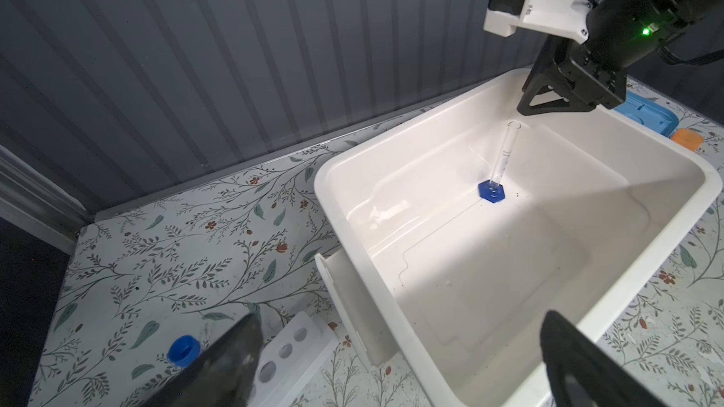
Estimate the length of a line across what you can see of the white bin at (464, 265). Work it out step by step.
Physical span: about 25.2 cm
Opposite edges: (464, 94), (601, 335)
Span in the image = sqrt((601 - 464)^2 + (335 - 94)^2) = 277 px
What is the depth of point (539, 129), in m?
0.40
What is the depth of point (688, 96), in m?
0.65
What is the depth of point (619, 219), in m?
0.34
